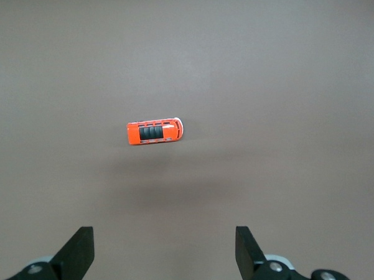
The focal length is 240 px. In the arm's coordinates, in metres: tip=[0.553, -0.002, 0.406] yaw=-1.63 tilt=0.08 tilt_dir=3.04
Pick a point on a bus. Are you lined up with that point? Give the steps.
Bus: pixel (155, 132)
Going straight down, the gripper lands at: (176, 139)
Error right in the picture ≈ -0.043 m
Error up in the picture ≈ 0.018 m
Picture right, in the arm's axes = (cos(yaw), sin(yaw)) = (cos(-1.63), sin(-1.63)) = (-0.059, -0.998)
Picture up, in the arm's axes = (-sin(yaw), cos(yaw)) = (0.998, -0.059)
Move = error right × picture right + error up × picture up = -0.043 × (-0.059, -0.998) + 0.018 × (0.998, -0.059) = (0.021, 0.042) m
New position = tip + move = (0.553, -0.002) + (0.021, 0.042) = (0.574, 0.040) m
Length of the move = √(0.021² + 0.042²) = 0.047 m
Lined up (within 0.02 m)? 0.047 ≥ 0.02, so no
